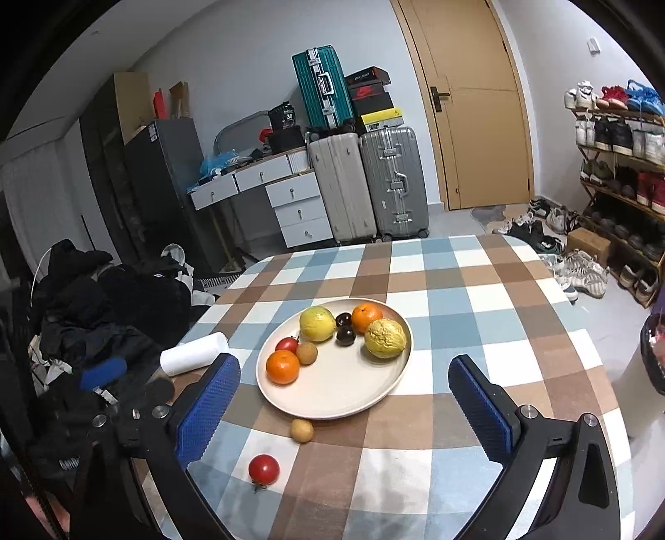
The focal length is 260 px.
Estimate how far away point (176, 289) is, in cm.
71.0
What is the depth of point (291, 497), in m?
0.176
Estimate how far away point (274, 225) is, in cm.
214.1
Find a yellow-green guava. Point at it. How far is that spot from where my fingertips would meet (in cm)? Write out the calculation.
Where the fingertips would meet: pixel (346, 358), depth ≈ 12.9 cm
Yellow-green guava: pixel (317, 323), depth ≈ 33.1 cm
Forward = object depth - fingertip depth = 33.1 - 12.9 = 20.2 cm
Right of the fingertips ≈ -3.7 cm
Down from the fingertips ≈ 1.0 cm
Distance = √(forward² + right² + down²) = √(20.2² + (-3.7)² + 1.0²) = 20.6 cm
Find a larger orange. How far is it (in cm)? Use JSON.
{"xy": [283, 366], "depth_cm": 28.5}
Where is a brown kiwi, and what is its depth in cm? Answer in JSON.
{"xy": [306, 353], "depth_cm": 30.9}
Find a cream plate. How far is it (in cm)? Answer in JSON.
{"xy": [345, 395], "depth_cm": 26.8}
